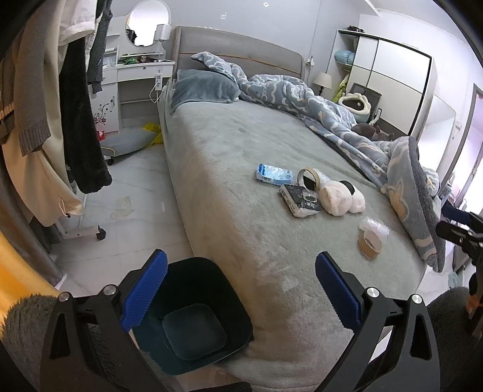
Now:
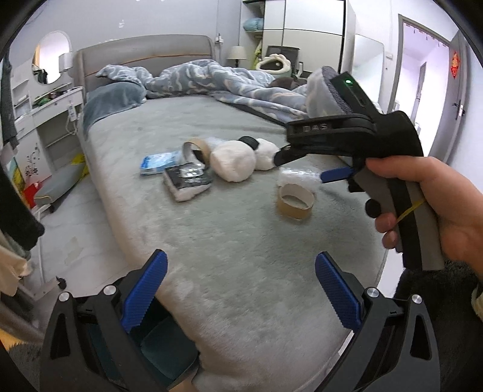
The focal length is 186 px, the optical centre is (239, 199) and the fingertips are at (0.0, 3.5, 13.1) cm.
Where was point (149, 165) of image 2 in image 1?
[266, 174]
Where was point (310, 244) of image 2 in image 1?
[373, 277]
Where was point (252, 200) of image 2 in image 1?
[343, 234]
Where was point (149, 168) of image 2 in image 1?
[266, 176]
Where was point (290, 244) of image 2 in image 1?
[363, 274]
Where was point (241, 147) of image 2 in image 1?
[346, 191]
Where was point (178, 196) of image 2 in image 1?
[296, 212]
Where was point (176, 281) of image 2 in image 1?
[284, 277]
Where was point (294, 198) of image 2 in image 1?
[369, 242]
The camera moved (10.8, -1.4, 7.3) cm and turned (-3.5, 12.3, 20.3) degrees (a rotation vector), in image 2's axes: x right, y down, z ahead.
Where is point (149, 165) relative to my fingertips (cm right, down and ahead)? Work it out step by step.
In image 1: (266, 174)
Lens distortion: too large to triangulate
Depth ≈ 29.3 cm
Right of the camera ≈ -15.8 cm
Down from the camera ≈ -5.9 cm
Offset = (right, down, depth) − fingertips = (-15.8, -5.9, 29.3) − (0.0, 3.5, 13.1) = (-15.8, -9.4, 16.2) cm
Between the fingers? no
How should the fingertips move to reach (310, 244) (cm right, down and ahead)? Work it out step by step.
In image 1: (373, 277)
Lens distortion: too large to triangulate
Depth ≈ 19.5 cm
Right of the camera ≈ 8.0 cm
Down from the camera ≈ 5.1 cm
Offset = (right, down, depth) − fingertips = (8.0, 5.1, 19.5) − (0.0, 3.5, 13.1) = (8.0, 1.6, 6.4) cm
Between the fingers? no
